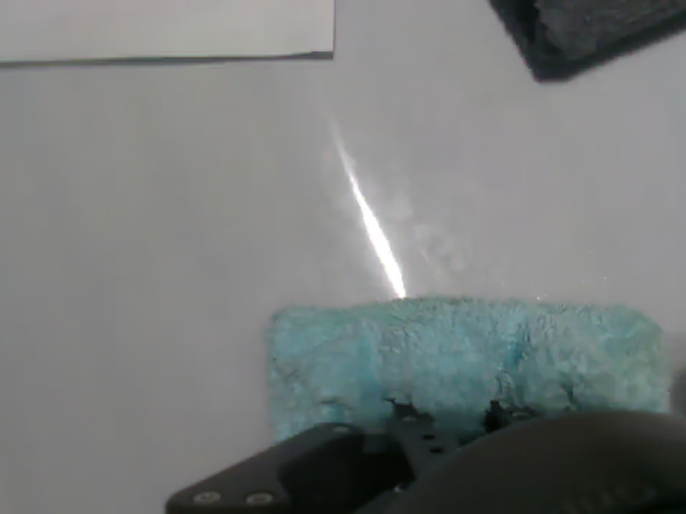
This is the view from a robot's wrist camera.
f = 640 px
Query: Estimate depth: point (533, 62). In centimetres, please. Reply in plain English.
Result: The camera sees point (533, 62) at a depth of 23.9 centimetres.
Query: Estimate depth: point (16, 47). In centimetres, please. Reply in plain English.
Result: The camera sees point (16, 47) at a depth of 24.0 centimetres.
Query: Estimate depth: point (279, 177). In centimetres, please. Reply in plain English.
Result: The camera sees point (279, 177) at a depth of 23.5 centimetres.
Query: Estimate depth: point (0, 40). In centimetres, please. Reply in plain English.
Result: The camera sees point (0, 40) at a depth of 24.1 centimetres.
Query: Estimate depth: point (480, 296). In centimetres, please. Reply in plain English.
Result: The camera sees point (480, 296) at a depth of 22.9 centimetres.
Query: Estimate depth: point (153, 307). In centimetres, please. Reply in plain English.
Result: The camera sees point (153, 307) at a depth of 22.9 centimetres.
